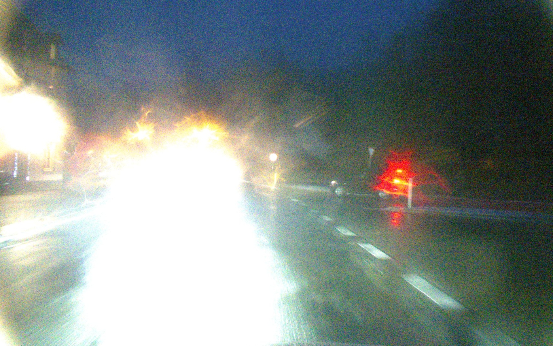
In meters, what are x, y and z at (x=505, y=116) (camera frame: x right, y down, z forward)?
(15.00, -3.39, 31.15)

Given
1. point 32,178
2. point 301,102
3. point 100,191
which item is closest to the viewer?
point 100,191

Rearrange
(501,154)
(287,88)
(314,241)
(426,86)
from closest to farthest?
1. (314,241)
2. (501,154)
3. (426,86)
4. (287,88)

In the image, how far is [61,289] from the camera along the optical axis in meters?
6.04

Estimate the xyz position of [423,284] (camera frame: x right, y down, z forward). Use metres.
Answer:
(1.98, 1.50, 6.45)

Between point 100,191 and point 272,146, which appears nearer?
point 100,191

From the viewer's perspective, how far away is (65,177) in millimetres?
38157

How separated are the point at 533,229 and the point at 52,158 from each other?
34850mm

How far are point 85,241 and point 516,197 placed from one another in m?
27.3

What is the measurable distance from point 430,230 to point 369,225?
1.60 m

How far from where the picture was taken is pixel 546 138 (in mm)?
30142

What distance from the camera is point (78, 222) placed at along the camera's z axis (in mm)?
13961

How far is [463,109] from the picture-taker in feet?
126

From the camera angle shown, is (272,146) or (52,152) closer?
(52,152)

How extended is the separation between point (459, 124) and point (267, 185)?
59.3 feet

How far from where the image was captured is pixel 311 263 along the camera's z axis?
7.69m

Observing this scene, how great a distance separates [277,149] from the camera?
4500 centimetres

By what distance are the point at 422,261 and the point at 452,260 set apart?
2.27ft

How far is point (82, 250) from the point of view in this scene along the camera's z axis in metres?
8.90

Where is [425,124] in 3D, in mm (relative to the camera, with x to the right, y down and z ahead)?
(10756, -3257, 34713)

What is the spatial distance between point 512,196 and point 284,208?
2084 cm

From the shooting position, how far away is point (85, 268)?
739cm

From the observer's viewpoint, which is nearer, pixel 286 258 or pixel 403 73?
pixel 286 258
